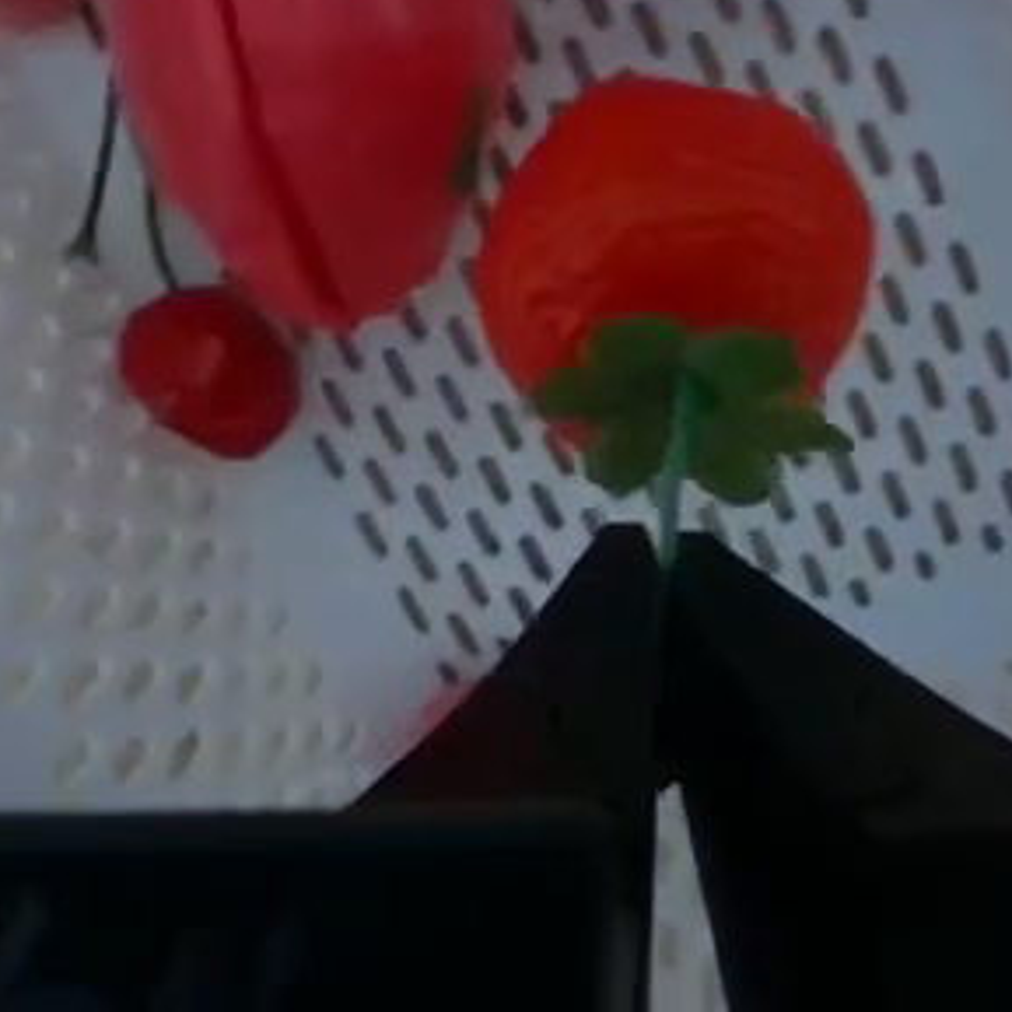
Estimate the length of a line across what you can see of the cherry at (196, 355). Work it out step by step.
Physical size ~ 2.6 cm
Edge pixels: (147, 306), (276, 435)
Size in pixels = sqrt((276 - 147)**2 + (435 - 306)**2) = 182 px
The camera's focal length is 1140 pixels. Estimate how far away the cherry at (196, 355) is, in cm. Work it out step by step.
Distance = focal length * physical size / size in pixels = 1140 * 2.6 / 182 = 16.3 cm
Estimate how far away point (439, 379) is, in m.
0.178
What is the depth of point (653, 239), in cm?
10.3
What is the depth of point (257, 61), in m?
0.125
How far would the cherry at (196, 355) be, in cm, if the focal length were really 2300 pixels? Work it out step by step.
Distance = focal length * physical size / size in pixels = 2300 * 2.6 / 182 = 32.9 cm
